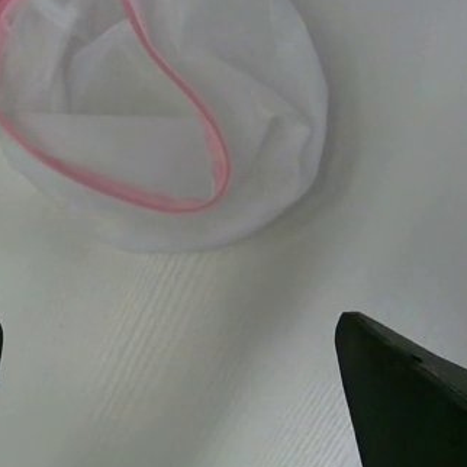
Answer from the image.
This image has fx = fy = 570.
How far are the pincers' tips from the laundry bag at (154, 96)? 23 centimetres.
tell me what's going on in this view a soft, sheer white fabric item with a coloured edging lies on a pale surface, partly cut off at the top left. a dark gripper finger pokes in from the lower right, and a sliver of something dark shows at the left edge. nothing is being held right now.
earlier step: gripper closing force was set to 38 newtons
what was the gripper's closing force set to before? it was set to 38 newtons.
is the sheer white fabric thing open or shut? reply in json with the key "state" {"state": "open"}
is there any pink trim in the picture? yes, there's pink trim on the white fabric item.
